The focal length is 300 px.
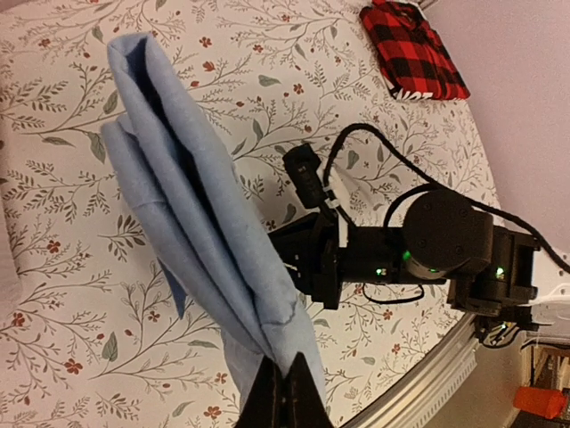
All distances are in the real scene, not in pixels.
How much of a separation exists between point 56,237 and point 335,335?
1.150 feet

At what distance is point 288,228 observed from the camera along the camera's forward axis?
0.308 metres

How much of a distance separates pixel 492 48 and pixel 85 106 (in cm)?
82.9

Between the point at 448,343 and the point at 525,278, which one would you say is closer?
the point at 525,278

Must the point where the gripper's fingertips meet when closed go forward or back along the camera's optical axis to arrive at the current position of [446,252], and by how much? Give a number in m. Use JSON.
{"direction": "forward", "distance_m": 0.089}

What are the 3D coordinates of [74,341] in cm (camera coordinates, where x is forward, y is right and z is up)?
(24.1, -21.2, -13.4)

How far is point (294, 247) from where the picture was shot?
0.284m

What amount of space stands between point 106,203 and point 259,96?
0.740 ft

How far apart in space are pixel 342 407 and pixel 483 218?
33.2cm

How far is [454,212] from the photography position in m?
0.188

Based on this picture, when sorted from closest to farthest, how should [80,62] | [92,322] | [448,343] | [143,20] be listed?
[92,322]
[80,62]
[143,20]
[448,343]

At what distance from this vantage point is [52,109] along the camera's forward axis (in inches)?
10.12

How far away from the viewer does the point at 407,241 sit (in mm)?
193

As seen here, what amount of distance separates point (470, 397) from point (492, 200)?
46.2 centimetres

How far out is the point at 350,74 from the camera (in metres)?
0.448

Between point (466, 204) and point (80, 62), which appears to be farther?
point (80, 62)

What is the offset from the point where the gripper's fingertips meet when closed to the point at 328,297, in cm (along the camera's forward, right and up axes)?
(17.2, 4.1, -2.7)

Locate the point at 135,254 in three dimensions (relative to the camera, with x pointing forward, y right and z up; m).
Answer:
(0.284, -0.150, -0.046)

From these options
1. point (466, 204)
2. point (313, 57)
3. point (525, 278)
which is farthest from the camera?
point (313, 57)

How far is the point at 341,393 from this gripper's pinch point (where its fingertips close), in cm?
34.9

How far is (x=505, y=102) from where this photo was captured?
0.573 meters

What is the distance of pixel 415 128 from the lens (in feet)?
1.645

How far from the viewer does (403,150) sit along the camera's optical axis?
475mm

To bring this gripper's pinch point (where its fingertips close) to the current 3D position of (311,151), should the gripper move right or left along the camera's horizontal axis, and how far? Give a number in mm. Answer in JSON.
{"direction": "right", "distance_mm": 24}

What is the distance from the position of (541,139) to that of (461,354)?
0.520 meters

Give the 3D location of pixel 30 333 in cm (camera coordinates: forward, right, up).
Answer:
(21.9, -25.8, -12.6)

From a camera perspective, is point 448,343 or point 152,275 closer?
point 152,275
